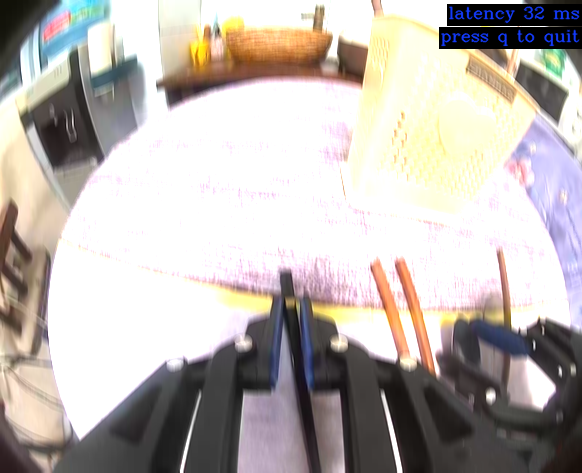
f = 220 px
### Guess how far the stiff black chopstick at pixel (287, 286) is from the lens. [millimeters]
134 millimetres

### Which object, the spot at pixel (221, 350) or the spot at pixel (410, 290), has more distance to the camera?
the spot at pixel (410, 290)

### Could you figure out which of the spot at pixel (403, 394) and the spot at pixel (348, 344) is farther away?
the spot at pixel (348, 344)

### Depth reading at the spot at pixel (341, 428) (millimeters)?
89 millimetres

